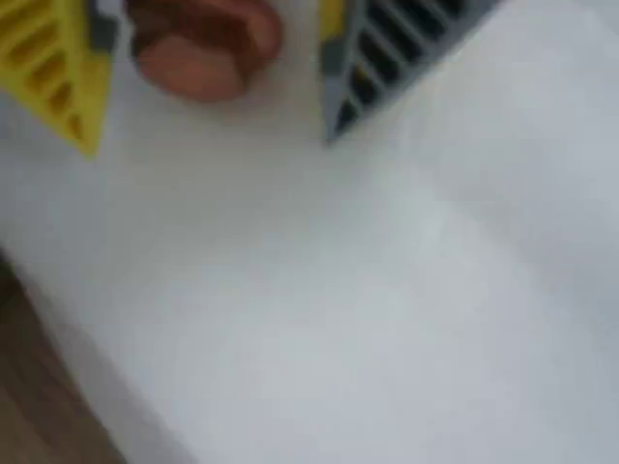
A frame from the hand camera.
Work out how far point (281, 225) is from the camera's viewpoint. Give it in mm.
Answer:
141
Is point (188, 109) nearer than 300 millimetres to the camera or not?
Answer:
Yep.
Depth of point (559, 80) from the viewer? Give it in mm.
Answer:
150
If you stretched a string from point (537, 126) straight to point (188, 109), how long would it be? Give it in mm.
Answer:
116
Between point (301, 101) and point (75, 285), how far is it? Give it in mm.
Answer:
89
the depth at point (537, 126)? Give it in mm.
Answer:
150
